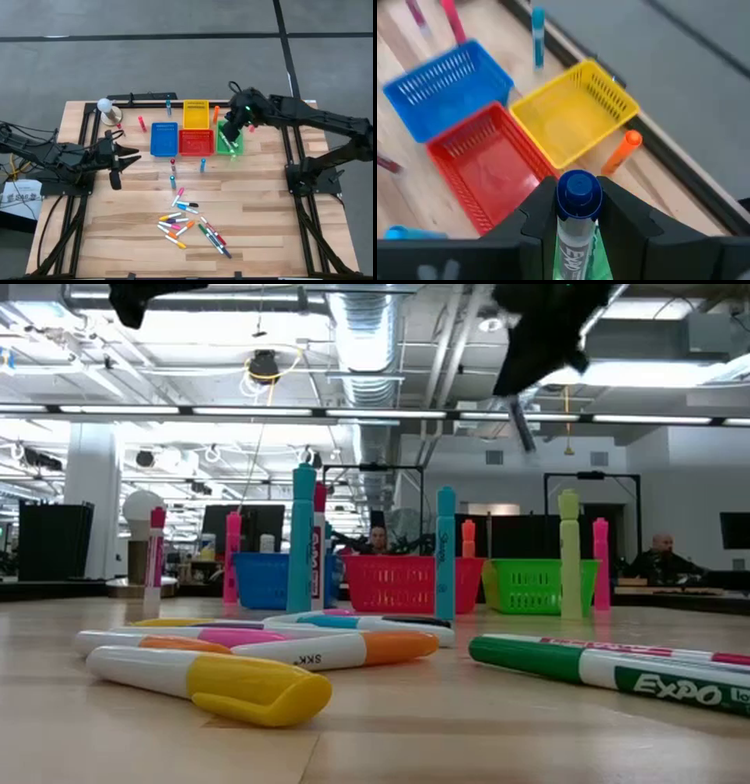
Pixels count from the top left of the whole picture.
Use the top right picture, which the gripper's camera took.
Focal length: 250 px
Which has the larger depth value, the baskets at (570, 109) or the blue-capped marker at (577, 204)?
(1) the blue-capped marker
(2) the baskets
(2)
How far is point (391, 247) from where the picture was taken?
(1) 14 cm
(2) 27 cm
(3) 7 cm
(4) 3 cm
(4)
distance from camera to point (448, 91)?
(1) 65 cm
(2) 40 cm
(2)
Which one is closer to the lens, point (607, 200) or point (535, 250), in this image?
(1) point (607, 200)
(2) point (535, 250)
(2)
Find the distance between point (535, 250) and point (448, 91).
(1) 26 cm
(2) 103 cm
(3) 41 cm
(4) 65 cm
(3)
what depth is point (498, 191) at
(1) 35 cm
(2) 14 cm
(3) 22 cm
(1)
